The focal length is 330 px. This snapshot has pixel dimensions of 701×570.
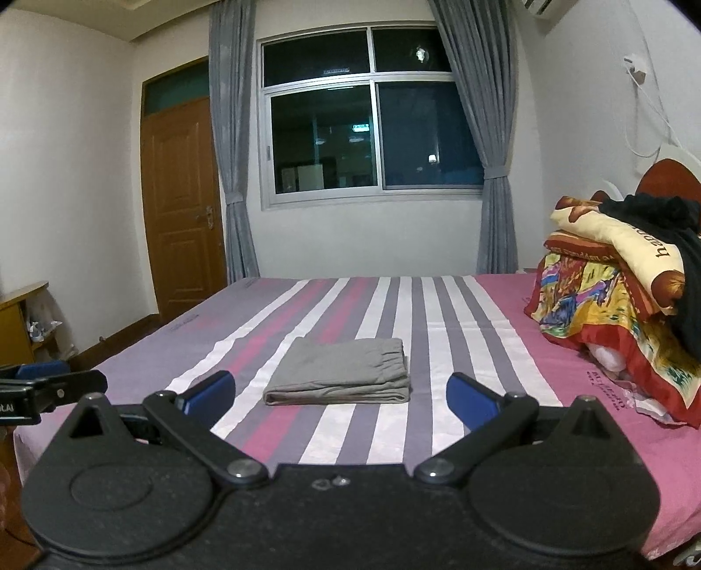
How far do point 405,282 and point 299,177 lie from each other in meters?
1.28

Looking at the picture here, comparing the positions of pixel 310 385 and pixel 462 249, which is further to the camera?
pixel 462 249

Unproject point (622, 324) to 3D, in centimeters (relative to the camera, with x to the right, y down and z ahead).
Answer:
(59.4, 5.7, 50.8)

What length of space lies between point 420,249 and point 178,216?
1.89 m

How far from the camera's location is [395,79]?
1.91m

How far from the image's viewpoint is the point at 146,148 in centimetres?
215.9

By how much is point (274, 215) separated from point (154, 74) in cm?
182.1

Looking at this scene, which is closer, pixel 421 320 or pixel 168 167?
pixel 421 320

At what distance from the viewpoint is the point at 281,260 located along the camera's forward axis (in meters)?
2.33

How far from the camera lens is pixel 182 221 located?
231.9 centimetres

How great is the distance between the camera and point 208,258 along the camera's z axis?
2382 millimetres

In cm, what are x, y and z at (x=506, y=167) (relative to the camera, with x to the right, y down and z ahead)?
(110.8, -90.2, 191.4)

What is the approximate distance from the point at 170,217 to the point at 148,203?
0.28m

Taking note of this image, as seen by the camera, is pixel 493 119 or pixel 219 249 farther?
pixel 219 249

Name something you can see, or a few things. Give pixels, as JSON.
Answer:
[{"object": "dark garment", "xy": [688, 263]}]

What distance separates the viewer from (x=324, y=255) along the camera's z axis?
7.499 feet

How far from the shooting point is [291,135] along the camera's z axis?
213.5 centimetres

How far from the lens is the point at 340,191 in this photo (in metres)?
2.20
